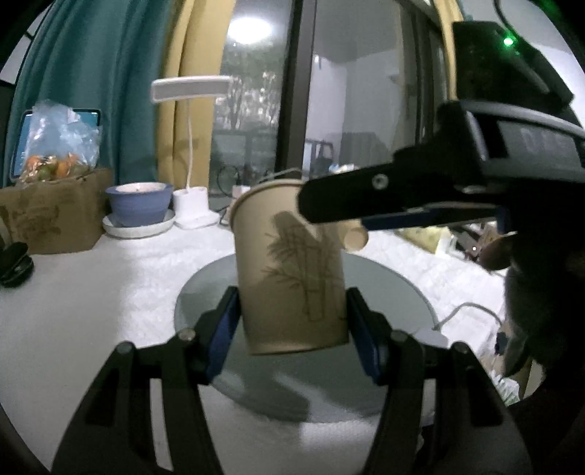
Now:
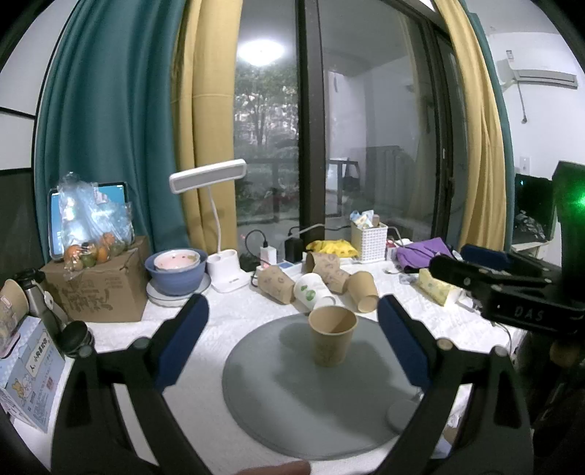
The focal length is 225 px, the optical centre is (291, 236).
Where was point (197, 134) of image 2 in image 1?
[184, 62]
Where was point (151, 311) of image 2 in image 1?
[104, 242]
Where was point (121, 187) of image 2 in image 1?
[95, 115]
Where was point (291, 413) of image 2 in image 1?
hidden
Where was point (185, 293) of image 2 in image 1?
[145, 224]
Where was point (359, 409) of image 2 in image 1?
hidden
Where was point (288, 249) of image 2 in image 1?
hidden
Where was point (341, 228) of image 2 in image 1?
hidden
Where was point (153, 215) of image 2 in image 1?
[123, 143]
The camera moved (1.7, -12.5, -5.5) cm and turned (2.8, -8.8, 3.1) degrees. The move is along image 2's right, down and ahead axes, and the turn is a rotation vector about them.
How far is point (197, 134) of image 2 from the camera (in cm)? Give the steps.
Same point in image 1: (184, 62)
Lens distortion: too large to triangulate
Depth by eye ≈ 46.3 cm
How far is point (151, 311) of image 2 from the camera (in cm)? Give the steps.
Same point in image 1: (104, 242)
Lens distortion: too large to triangulate
Depth by eye ≈ 42.3 cm
